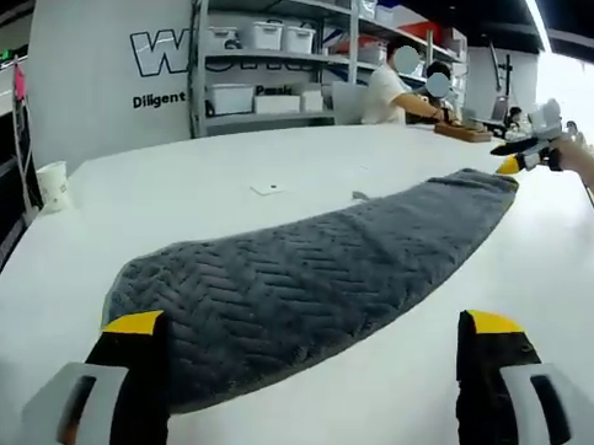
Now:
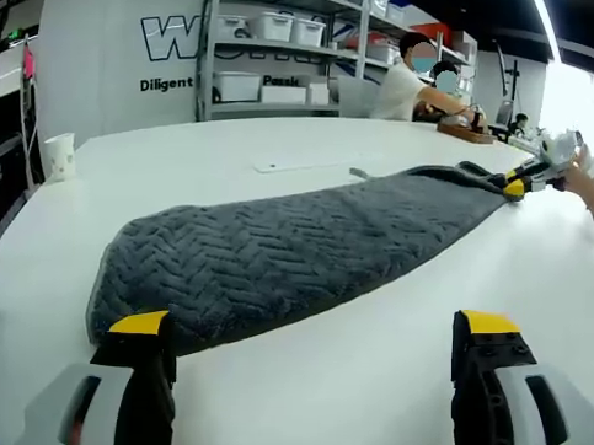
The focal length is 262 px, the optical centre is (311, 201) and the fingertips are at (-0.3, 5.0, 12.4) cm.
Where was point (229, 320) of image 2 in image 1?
[244, 374]
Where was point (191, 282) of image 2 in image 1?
[199, 331]
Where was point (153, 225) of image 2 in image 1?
[153, 265]
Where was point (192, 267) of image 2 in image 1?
[199, 314]
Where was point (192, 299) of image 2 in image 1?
[203, 351]
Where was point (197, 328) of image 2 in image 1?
[212, 385]
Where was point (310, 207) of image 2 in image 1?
[317, 235]
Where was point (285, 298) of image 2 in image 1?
[301, 345]
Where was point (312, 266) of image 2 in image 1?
[326, 305]
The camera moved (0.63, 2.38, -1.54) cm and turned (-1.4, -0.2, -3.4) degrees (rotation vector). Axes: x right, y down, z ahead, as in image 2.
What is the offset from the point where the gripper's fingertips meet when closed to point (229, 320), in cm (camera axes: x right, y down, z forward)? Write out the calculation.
Same point in image 1: (244, 374)
Lens distortion: too large to triangulate
Depth by eye ≈ 14.9 cm
Right of the camera ≈ -5.2 cm
Down from the camera ≈ 7.6 cm
Offset = (right, down, depth) − fingertips = (-5.2, 7.6, 14.9) − (-0.3, 5.0, 12.4) = (-4.9, 2.6, 2.5) cm
Between the fingers? no
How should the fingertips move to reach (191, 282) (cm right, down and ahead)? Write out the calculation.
Same point in image 1: (199, 331)
Lens distortion: too large to triangulate
Depth by eye ≈ 17.4 cm
Right of the camera ≈ -9.0 cm
Down from the camera ≈ 6.0 cm
Offset = (right, down, depth) − fingertips = (-9.0, 6.0, 17.4) − (-0.3, 5.0, 12.4) = (-8.7, 1.0, 5.0) cm
Between the fingers? no
